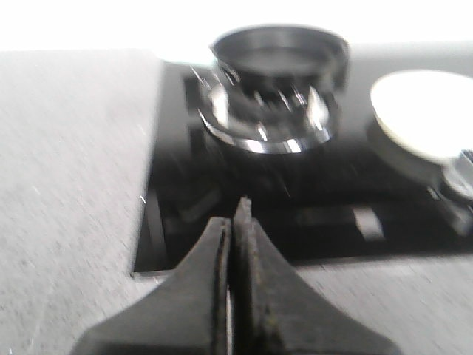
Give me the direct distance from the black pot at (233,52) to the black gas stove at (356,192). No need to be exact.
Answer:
Just about 23cm.
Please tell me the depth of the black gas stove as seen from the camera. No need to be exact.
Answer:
About 36cm from the camera.
